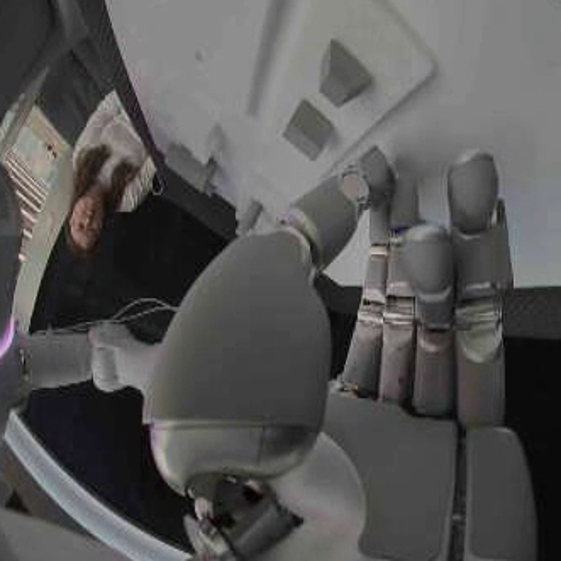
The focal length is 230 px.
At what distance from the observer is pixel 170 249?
1.40 m

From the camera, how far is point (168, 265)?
139.8 centimetres

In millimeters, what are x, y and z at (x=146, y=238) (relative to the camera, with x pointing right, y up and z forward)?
(-835, 194, 1335)

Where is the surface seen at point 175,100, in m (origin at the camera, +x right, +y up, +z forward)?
(-0.098, 0.121, 0.174)

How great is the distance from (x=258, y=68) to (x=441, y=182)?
0.12 meters

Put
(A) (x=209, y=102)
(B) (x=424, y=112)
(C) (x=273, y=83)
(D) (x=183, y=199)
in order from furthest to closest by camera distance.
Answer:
(D) (x=183, y=199) > (A) (x=209, y=102) > (C) (x=273, y=83) > (B) (x=424, y=112)

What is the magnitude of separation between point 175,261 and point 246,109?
142.2 centimetres

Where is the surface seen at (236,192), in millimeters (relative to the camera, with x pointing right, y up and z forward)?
(-62, 94, 310)

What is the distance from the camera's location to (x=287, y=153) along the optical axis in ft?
0.52

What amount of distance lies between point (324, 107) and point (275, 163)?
0.08 meters

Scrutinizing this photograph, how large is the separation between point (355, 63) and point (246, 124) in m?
0.11

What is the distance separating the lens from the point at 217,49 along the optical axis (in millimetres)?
108

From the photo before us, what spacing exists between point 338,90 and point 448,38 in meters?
0.04

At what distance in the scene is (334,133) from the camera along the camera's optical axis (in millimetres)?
115

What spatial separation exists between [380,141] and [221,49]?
3.98 inches

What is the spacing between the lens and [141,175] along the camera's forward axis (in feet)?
3.24

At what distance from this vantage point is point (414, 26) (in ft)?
0.18

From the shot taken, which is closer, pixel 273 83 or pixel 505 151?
pixel 505 151

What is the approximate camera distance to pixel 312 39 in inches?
2.98

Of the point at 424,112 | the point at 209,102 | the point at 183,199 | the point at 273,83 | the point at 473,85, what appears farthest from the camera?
the point at 183,199

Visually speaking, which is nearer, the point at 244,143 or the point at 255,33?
the point at 255,33

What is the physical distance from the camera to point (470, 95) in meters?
0.06

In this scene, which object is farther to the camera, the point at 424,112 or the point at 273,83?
the point at 273,83
